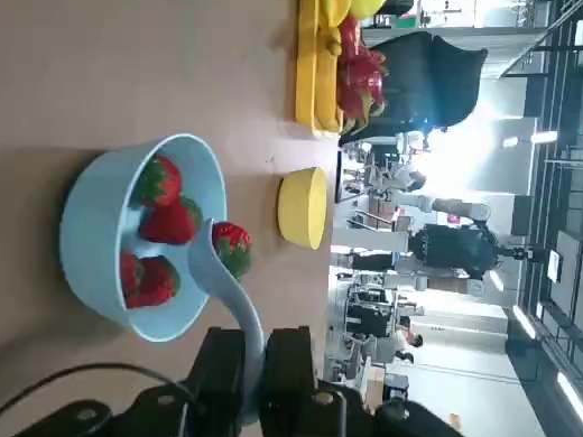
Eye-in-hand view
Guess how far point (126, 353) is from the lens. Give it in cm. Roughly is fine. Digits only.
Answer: 29
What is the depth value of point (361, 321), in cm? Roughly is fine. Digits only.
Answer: 596
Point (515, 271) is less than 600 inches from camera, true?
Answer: Yes.
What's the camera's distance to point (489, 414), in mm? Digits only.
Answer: 6035
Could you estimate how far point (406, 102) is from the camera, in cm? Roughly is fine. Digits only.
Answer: 168
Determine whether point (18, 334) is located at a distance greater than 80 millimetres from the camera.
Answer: Yes.
